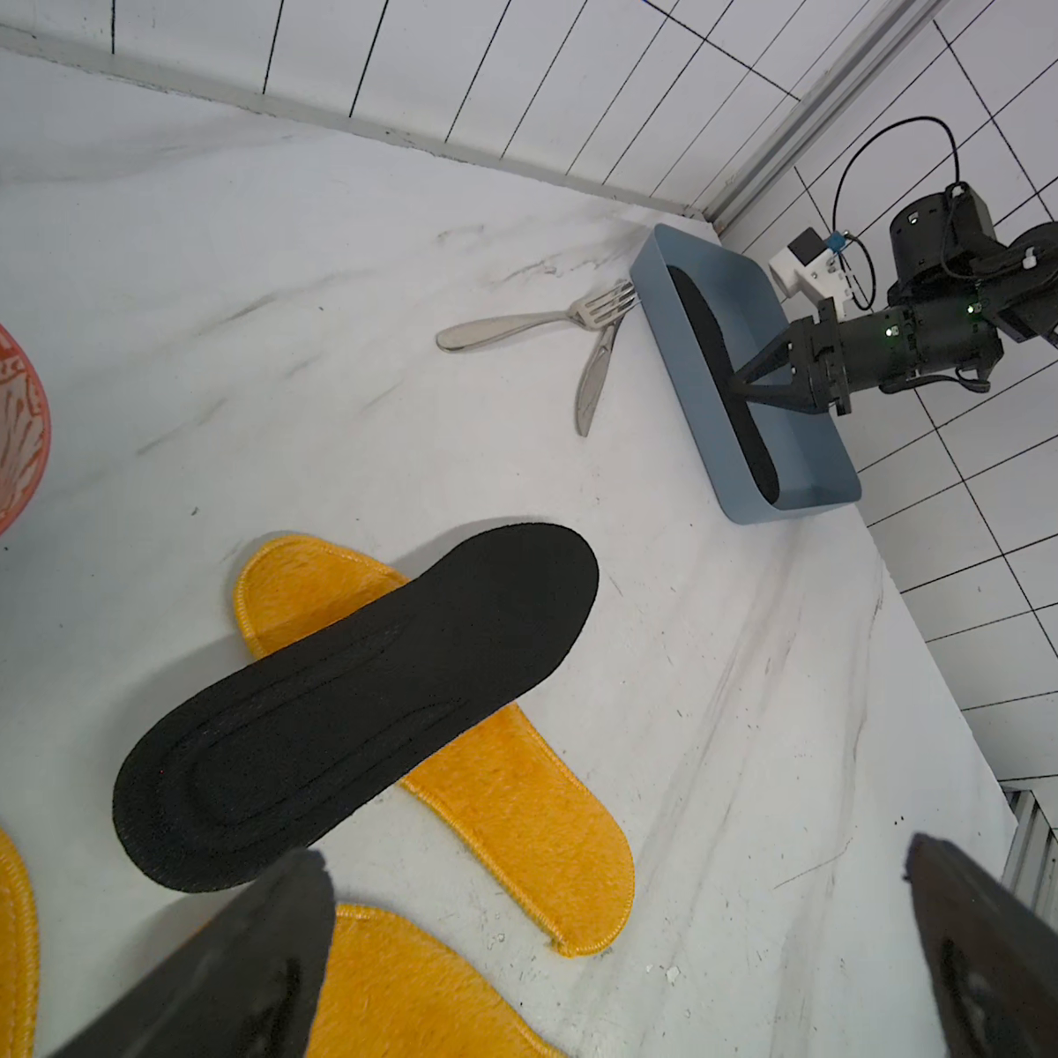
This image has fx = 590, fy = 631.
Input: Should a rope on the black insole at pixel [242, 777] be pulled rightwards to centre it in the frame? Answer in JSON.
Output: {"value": "yes"}
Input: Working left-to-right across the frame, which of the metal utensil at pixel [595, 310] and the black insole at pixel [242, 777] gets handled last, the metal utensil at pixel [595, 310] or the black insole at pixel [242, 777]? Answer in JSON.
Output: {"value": "the metal utensil"}
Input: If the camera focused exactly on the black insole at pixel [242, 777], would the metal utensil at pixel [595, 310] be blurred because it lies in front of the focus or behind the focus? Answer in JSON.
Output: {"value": "behind the focus"}
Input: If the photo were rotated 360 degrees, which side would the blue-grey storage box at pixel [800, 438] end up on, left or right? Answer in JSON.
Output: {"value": "right"}
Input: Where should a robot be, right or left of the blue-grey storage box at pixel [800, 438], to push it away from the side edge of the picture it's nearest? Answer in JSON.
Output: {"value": "right"}
